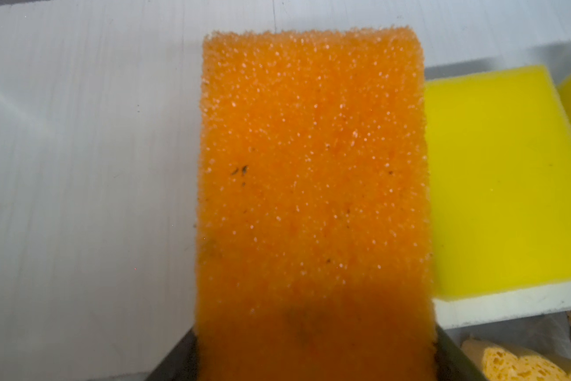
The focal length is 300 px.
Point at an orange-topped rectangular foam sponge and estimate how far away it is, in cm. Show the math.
Position in the image: (316, 316)
Opposite edges: (197, 236), (429, 230)
Apparent size = sqrt((429 - 197)^2 + (236 - 230)^2) = 232 px
Real size: about 6.4 cm
Distance from the camera = focal length * real size / apparent size = 300 * 6.4 / 232 = 8.3 cm
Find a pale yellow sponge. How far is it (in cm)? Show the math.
Position in the image: (520, 222)
Opposite edges: (498, 71), (532, 285)
Apparent size = sqrt((532 - 498)^2 + (285 - 71)^2) = 217 px
Real size: about 8.4 cm
Distance from the camera = focal length * real size / apparent size = 300 * 8.4 / 217 = 11.6 cm
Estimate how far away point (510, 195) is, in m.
0.12
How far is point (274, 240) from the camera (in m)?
0.08
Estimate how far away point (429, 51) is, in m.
0.17
